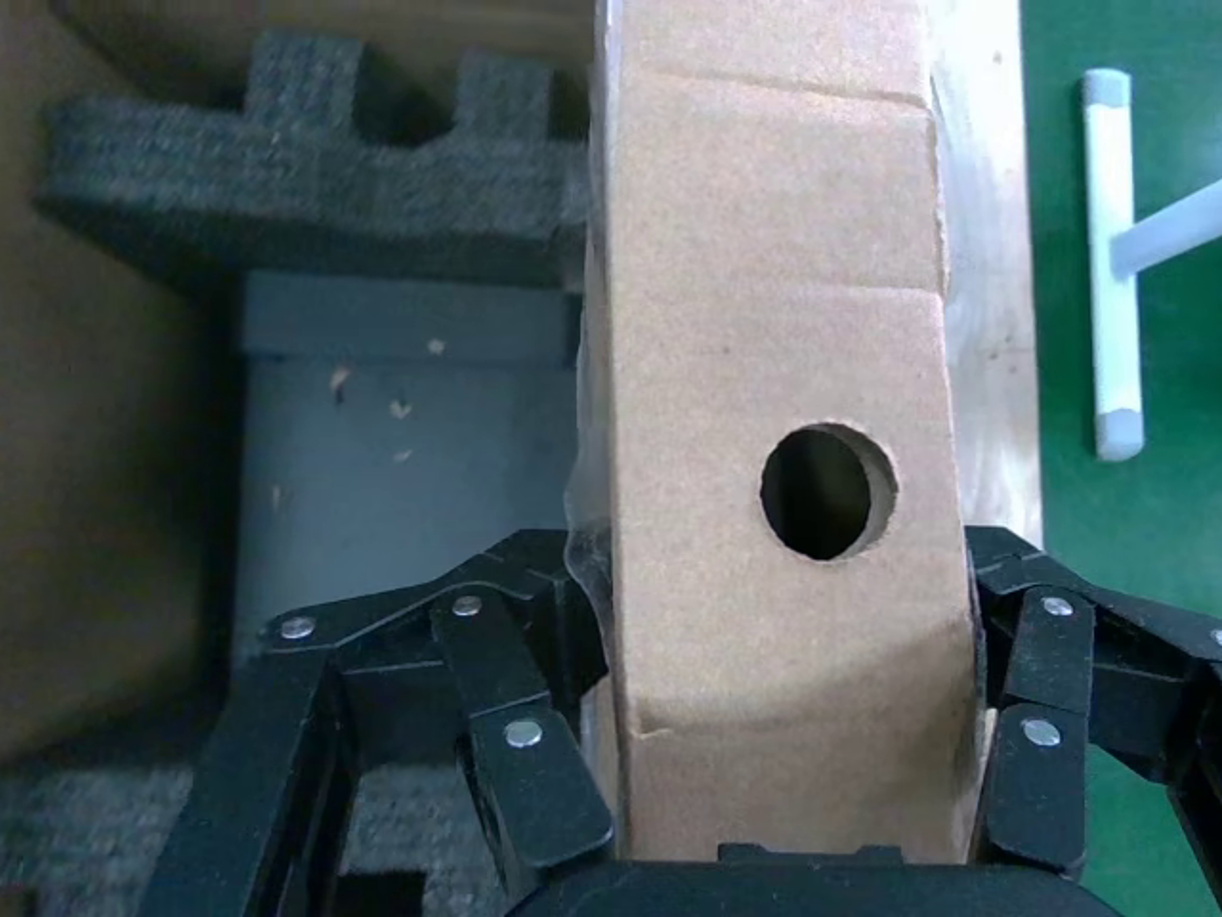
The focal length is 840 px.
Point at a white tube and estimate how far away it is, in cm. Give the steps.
Position in the image: (1106, 85)
Endpoints: (1106, 69), (1120, 458)
Size in the image = √((1120 - 1106)² + (458 - 69)²) = 389 px
True size ≈ 55.0 cm
Distance = focal length · true size / size in the image = 840 · 55.0 / 389 = 118.8 cm
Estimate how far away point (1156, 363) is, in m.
1.21
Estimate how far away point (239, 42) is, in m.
0.37
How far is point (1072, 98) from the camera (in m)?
1.18
